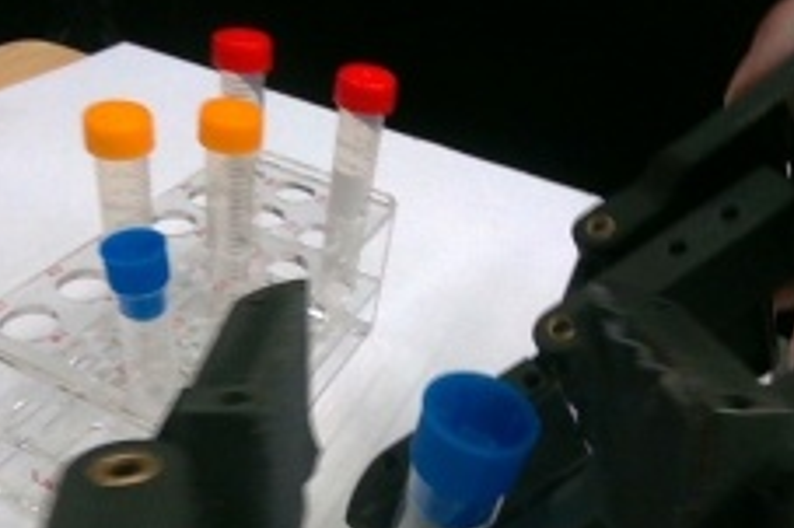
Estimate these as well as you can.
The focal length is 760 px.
<question>If the orange cap at <117, 117> and the blue cap at <477, 431> were packed into a tray keeping their left-to-right order from the photo, which end would the orange cap at <117, 117> go in, left or right?</question>
<answer>left</answer>
<question>Suppose the blue cap at <477, 431> slid a tiny bit right within the picture. Would its on-screen distance from the orange cap at <117, 117> grow?</question>
<answer>yes</answer>
<question>Were the photo printed and hung upside down on a wall, which of the blue cap at <477, 431> or the orange cap at <117, 117> would be seen nearer the ceiling?</question>
<answer>the blue cap</answer>
